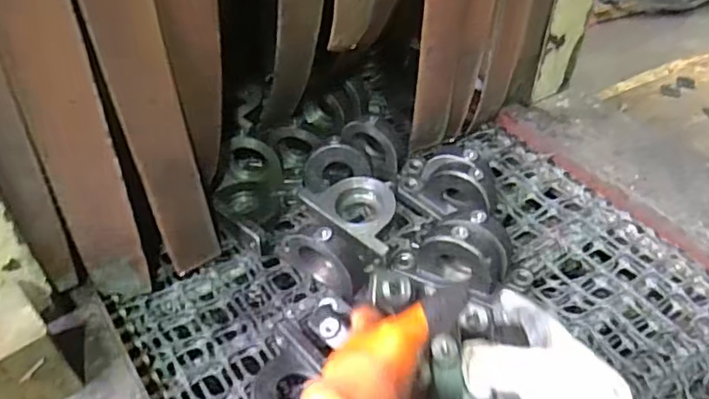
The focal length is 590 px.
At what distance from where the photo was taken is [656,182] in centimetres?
79.8

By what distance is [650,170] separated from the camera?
81.7 cm

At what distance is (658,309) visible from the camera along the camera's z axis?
70.8 centimetres

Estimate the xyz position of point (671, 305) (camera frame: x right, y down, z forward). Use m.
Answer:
(0.381, 0.127, 0.715)

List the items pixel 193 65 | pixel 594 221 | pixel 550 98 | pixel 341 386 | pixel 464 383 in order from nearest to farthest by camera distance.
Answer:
pixel 341 386 < pixel 464 383 < pixel 193 65 < pixel 594 221 < pixel 550 98

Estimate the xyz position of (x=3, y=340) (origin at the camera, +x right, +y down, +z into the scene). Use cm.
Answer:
(-29.3, 11.7, 49.6)

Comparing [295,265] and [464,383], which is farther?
[295,265]

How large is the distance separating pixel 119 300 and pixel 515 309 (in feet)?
1.52

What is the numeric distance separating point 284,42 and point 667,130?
194.7 centimetres

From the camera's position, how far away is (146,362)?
63.7 cm

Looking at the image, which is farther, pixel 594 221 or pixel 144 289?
pixel 594 221

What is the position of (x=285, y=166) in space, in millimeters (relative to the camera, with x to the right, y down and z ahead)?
(-99, -47, 849)

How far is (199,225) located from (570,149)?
0.52 meters

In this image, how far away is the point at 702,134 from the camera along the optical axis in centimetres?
217.1

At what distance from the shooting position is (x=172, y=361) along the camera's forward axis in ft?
2.10

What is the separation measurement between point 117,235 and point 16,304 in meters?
0.12

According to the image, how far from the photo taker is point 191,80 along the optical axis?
564mm

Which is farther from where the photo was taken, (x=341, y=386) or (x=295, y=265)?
(x=295, y=265)

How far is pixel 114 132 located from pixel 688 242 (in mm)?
672

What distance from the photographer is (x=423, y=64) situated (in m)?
0.75

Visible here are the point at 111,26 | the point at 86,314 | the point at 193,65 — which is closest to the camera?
the point at 111,26

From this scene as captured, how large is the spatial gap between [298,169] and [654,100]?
1.86 m

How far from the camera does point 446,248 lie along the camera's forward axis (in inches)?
26.77
